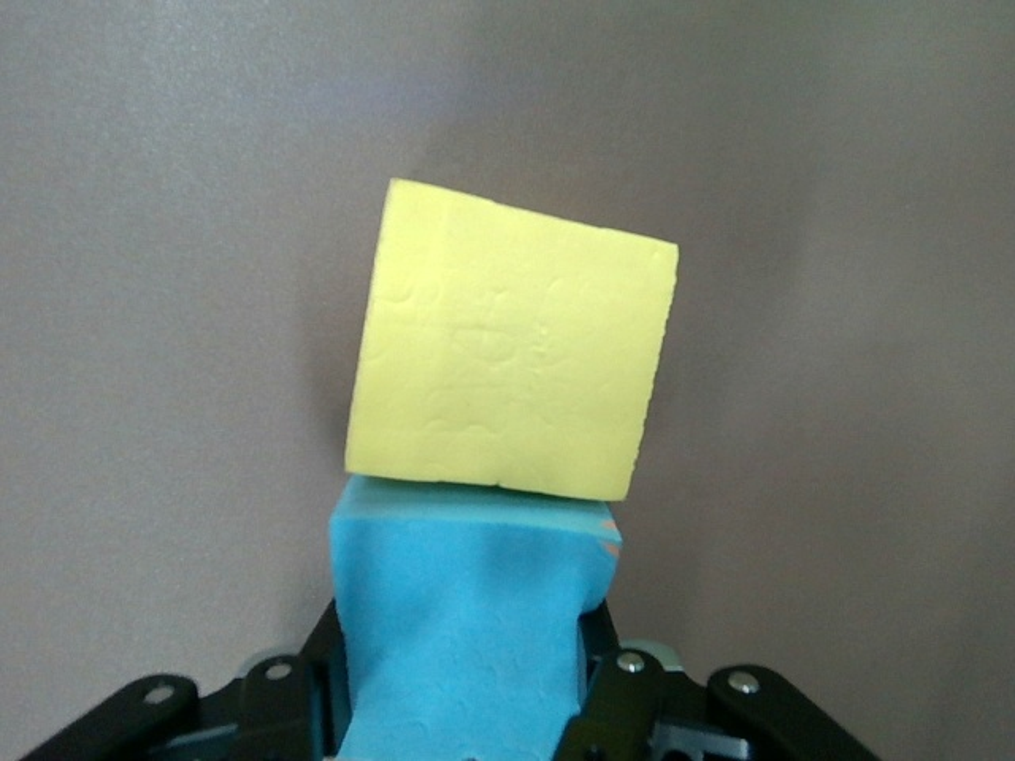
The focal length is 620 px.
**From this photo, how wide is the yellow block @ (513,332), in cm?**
6.2

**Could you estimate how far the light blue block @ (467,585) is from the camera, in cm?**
12.5

